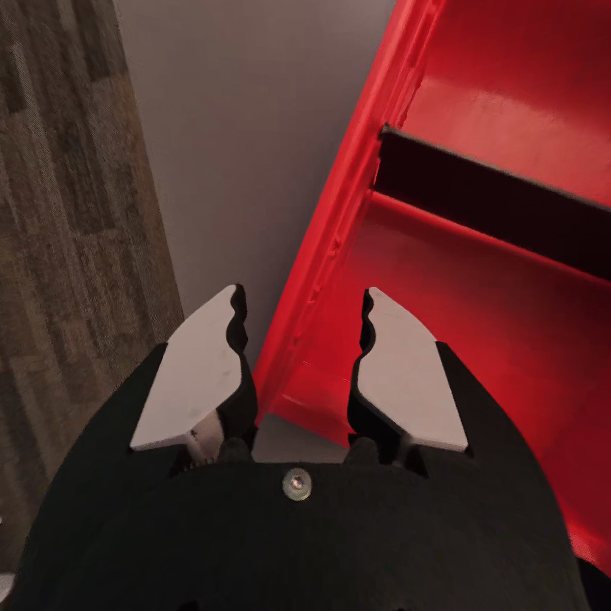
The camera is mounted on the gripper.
**The spot at 40,346 is it farther from camera than the spot at 552,468? True or false?**
true

**The spot at 188,372 is it farther from camera than the spot at 291,429? True or false?**
false

**The spot at 441,422 is it farther from camera than the spot at 339,325? True or false?**
false

**Tell me the distance from the viewpoint to the spot at 608,207.**
Maybe 9.5 cm.

**If you stretched a string from the spot at 339,325 straight to the spot at 40,346, how long would it be?**
My estimate is 152.3 cm.

**What is the Euclidean distance between the spot at 552,468 and the spot at 441,422?**
Estimated: 18.5 cm.

